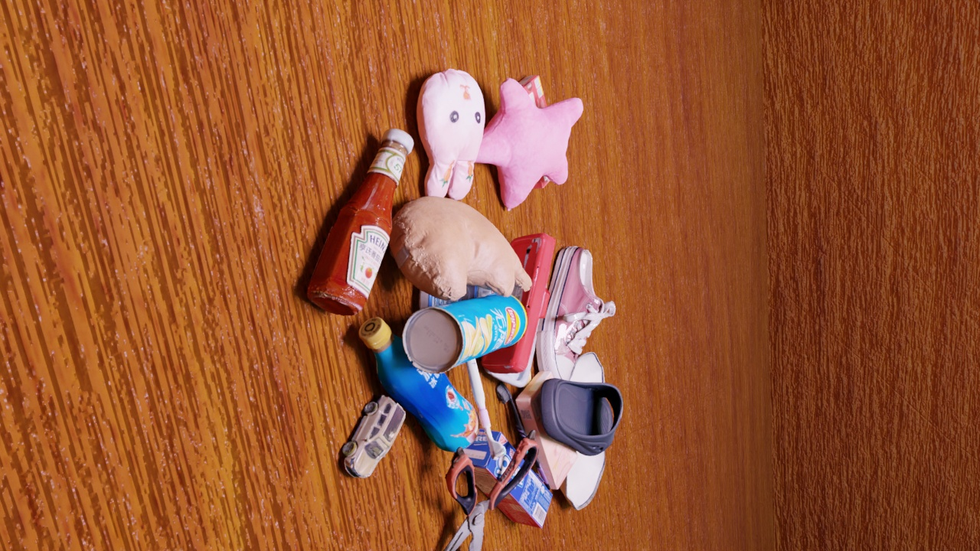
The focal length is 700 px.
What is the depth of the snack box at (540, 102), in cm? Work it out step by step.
Edge pixels: (529, 75), (546, 185)
True span across the line of sight ≈ 16.7 cm
Span in the image = √((546 − 529)² + (185 − 75)²) = 111 px
Depth = focal length × true span / span in the image = 700 × 16.7 / 111 = 105.3 cm
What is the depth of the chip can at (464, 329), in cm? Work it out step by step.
Edge pixels: (403, 347), (526, 320)
True span across the line of sight ≈ 14.5 cm
Span in the image = √((526 − 403)² + (347 − 320)²) = 126 px
Depth = focal length × true span / span in the image = 700 × 14.5 / 126 = 80.6 cm
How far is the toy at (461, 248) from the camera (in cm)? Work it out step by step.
Edge pixels: (389, 248), (513, 248)
True span across the line of sight ≈ 14.7 cm
Span in the image = 513 − 389 = 124 px
Depth = focal length × true span / span in the image = 700 × 14.7 / 124 = 83.0 cm
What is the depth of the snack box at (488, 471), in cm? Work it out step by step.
Edge pixels: (472, 443), (543, 526)
True span across the line of sight ≈ 15.2 cm
Span in the image = √((543 − 472)² + (526 − 443)²) = 109 px
Depth = focal length × true span / span in the image = 700 × 15.2 / 109 = 97.6 cm
